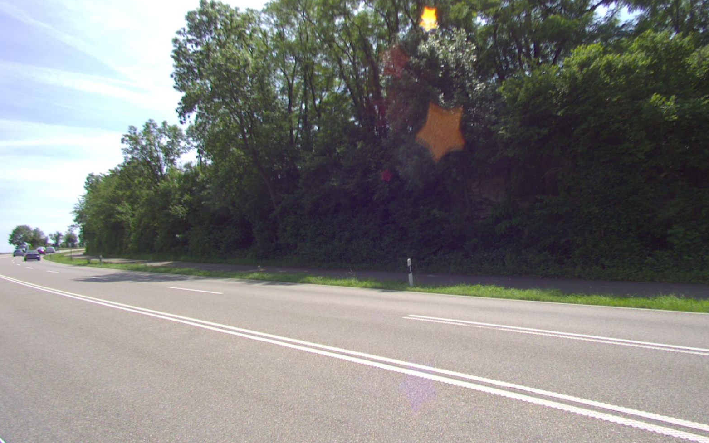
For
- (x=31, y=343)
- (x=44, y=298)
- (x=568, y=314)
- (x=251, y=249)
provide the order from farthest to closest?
(x=251, y=249), (x=44, y=298), (x=568, y=314), (x=31, y=343)

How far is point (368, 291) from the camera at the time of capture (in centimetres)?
1497

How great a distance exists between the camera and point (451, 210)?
2506 centimetres

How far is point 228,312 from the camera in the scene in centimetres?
1066

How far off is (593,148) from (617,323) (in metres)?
12.3

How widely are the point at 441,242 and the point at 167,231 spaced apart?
35.5 m

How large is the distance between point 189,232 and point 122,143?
1309 cm

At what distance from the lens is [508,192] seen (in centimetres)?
2049

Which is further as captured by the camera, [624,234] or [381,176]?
[381,176]

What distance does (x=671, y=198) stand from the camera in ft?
54.6

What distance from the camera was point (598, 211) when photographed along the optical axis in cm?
1712

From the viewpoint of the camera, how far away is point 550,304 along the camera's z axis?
10.7 meters

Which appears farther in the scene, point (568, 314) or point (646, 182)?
point (646, 182)

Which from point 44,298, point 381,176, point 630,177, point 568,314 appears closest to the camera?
point 568,314

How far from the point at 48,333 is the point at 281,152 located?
27.7 m

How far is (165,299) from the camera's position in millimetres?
13884

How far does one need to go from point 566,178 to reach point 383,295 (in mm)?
9974

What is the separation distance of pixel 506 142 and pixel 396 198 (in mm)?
9231

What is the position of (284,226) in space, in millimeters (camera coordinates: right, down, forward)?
(-5059, 335, 33411)

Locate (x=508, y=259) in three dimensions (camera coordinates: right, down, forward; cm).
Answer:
(702, 167, 2020)

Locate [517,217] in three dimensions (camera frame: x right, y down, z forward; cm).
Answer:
(818, -20, 2233)

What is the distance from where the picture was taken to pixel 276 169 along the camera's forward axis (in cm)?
3450

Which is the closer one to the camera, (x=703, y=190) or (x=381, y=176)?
(x=703, y=190)
